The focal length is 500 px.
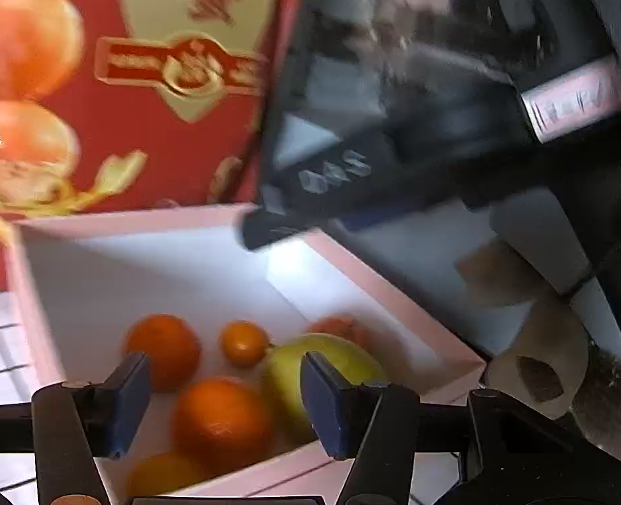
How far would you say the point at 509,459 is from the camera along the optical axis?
0.073 metres

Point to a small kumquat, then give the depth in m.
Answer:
(245, 341), 0.291 m

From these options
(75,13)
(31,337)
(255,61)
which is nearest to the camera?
(31,337)

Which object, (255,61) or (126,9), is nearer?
(126,9)

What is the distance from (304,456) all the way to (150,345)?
0.113 meters

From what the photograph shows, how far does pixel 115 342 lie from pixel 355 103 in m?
0.286

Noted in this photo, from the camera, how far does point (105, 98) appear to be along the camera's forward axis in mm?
270

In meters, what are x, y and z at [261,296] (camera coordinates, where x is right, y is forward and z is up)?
(-0.036, 0.375, -0.033)

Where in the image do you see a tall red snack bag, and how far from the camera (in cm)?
(114,19), 25.2 cm

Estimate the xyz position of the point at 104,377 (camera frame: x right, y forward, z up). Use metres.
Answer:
(-0.113, 0.257, -0.071)

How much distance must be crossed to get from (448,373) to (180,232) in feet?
0.629

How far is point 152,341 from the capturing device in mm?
251

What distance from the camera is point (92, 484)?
0.202 ft

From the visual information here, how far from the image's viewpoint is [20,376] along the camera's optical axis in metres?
0.240

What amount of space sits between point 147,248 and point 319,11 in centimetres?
25.8

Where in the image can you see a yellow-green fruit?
[289,375]

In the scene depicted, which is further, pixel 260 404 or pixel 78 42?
pixel 78 42

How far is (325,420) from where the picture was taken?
0.117m

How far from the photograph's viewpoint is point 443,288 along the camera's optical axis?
1.075 ft

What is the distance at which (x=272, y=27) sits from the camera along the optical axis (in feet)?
1.064
